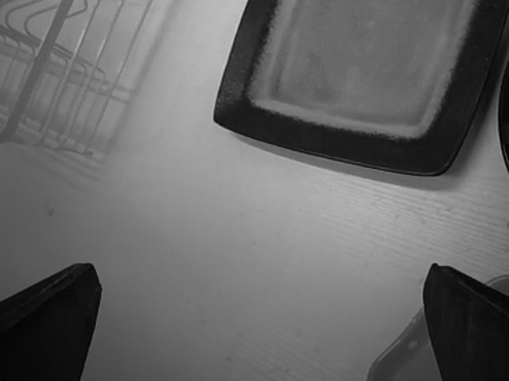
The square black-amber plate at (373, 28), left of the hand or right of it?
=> Right.
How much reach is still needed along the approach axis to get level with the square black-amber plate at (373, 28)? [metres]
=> 0.276 m.
